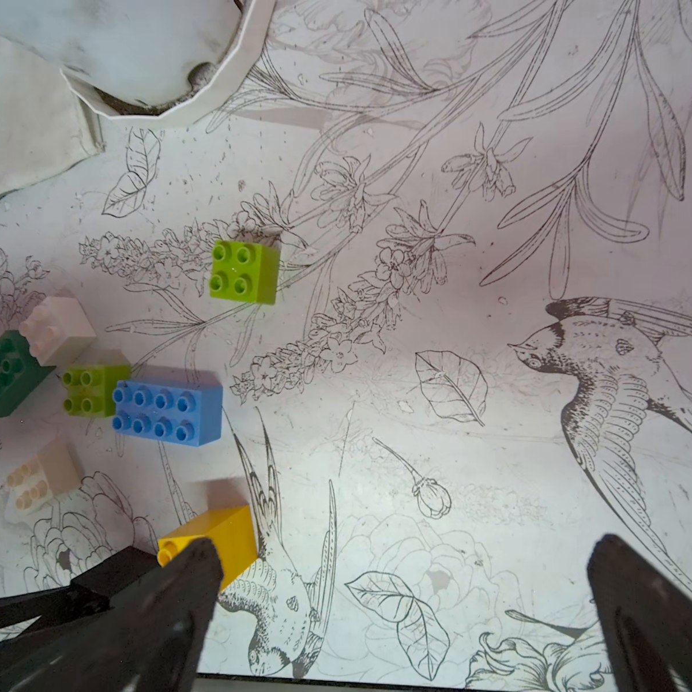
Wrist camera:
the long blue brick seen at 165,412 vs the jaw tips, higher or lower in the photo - higher
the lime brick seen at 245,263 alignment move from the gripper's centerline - 89 millimeters left, 26 millimeters up
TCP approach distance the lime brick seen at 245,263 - 148 millimeters
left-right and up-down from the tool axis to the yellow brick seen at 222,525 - 105 millimeters left, 101 millimeters down
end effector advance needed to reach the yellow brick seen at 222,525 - 92 millimeters
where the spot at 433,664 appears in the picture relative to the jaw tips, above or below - below
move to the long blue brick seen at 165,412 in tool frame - 146 millimeters left, 55 millimeters down, 129 millimeters forward
